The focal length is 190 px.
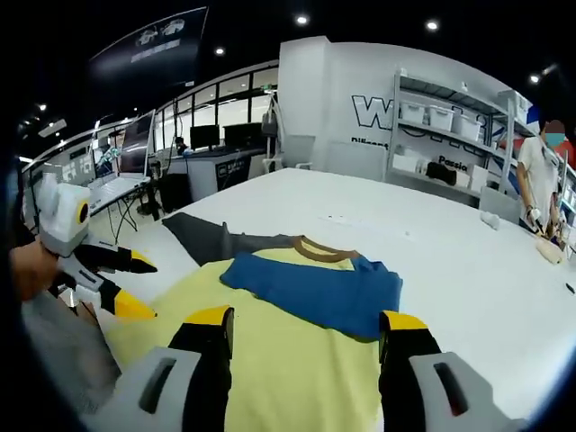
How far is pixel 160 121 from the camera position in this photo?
13.887ft

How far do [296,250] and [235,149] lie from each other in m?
2.253

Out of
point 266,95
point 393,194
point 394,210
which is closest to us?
point 394,210

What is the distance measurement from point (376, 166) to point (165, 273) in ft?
4.418

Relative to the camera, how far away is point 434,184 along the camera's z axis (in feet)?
6.216

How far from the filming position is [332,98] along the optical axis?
7.254ft

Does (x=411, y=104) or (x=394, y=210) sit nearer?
(x=394, y=210)

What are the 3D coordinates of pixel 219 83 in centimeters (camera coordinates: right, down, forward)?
(-180.0, -323.7, 315.4)

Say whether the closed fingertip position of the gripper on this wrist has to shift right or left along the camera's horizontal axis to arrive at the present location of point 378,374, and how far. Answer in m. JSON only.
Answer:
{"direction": "right", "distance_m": 0.081}

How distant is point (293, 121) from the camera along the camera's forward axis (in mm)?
2301

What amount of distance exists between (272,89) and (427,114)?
2.670 meters

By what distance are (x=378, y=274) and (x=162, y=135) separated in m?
6.664

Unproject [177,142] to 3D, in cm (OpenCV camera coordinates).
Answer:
(-288.0, -198.0, 356.9)

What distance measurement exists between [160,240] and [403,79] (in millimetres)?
2427

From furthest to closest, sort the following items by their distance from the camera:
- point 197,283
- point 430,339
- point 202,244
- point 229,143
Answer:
point 229,143 → point 202,244 → point 197,283 → point 430,339

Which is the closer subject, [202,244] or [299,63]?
[202,244]

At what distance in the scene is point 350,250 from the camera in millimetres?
378

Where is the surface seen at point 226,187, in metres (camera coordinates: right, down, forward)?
(-0.888, -0.467, 2.203)

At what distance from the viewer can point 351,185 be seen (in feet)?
2.804

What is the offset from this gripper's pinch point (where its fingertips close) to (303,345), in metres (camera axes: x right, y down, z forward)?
(-0.004, 0.094, 0.077)

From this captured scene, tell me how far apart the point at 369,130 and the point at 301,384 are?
106.68 inches

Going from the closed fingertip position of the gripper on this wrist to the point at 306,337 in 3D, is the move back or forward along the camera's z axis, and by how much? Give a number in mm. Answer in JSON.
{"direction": "forward", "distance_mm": 86}

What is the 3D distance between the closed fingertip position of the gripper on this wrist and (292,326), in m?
0.131

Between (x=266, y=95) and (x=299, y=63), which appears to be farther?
(x=266, y=95)

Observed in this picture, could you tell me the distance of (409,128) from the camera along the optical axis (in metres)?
1.951

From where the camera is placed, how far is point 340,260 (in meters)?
0.349

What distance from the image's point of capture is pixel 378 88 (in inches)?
74.85
